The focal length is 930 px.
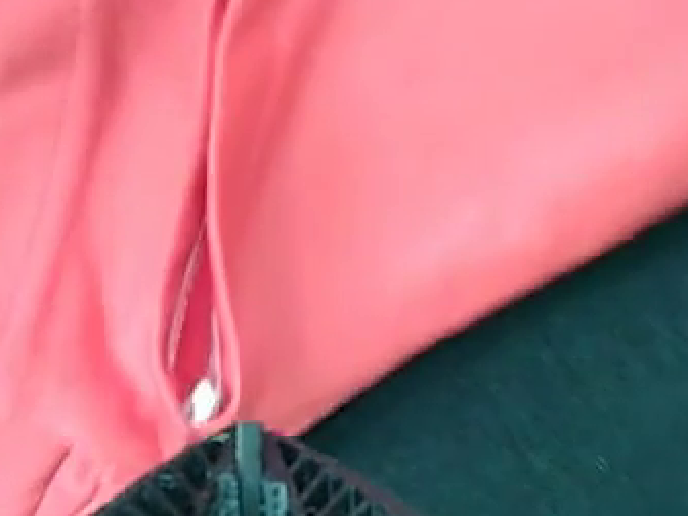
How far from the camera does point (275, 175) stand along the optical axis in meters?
0.161

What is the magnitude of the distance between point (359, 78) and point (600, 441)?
0.281 feet

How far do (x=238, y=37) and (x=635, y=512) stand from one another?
0.394ft

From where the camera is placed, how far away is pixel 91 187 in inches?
6.52

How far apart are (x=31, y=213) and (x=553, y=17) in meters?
0.096

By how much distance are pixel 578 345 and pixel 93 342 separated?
91mm

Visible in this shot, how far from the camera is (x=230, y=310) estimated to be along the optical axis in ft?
0.516

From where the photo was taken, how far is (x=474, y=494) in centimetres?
18.8

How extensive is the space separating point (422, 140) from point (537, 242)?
2.6 centimetres

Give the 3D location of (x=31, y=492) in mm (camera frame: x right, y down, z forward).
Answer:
(-58, 44, 172)

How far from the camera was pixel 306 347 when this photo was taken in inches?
6.37

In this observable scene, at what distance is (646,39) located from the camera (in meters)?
0.152

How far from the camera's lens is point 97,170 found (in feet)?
0.542

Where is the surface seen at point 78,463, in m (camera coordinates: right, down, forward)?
(-0.048, 0.038, 0.168)

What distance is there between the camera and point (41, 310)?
0.550ft

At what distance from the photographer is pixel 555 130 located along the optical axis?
0.154m

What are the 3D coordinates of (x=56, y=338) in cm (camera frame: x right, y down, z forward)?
(-5.2, 1.5, 16.8)
